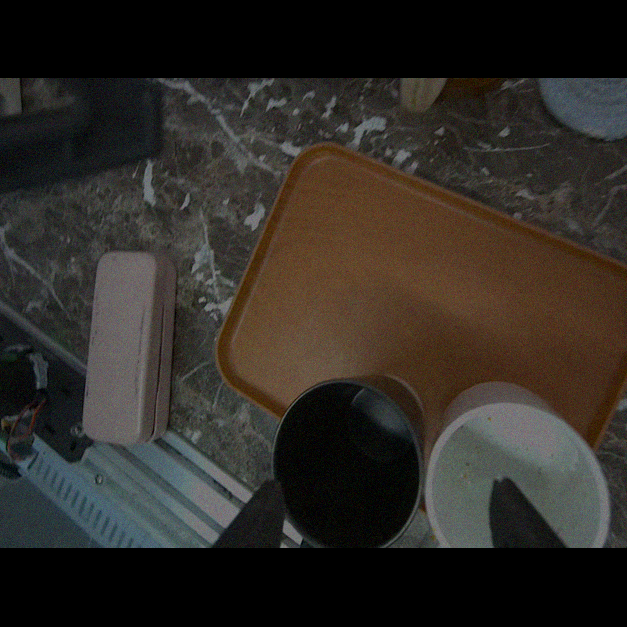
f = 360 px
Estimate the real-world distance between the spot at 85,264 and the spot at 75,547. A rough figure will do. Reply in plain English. Measured point to point, the spot at 85,264 and the spot at 75,547 are 10 inches apart.
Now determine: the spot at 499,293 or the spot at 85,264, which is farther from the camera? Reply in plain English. When the spot at 499,293 and the spot at 85,264 are compared by camera distance, the farther is the spot at 85,264.
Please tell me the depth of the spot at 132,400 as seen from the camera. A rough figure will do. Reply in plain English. The camera is separated from the spot at 132,400 by 14 inches.
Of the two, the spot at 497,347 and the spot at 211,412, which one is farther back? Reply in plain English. Out of the spot at 497,347 and the spot at 211,412, the one further from the camera is the spot at 211,412.
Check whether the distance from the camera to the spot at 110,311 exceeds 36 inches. no
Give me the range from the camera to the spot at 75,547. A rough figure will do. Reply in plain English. The camera is separated from the spot at 75,547 by 16 inches.
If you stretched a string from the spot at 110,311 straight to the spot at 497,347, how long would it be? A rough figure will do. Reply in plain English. Measured point to point, the spot at 110,311 and the spot at 497,347 are 14 inches apart.
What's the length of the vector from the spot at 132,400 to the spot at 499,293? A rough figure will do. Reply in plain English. The spot at 132,400 and the spot at 499,293 sit about 13 inches from each other.
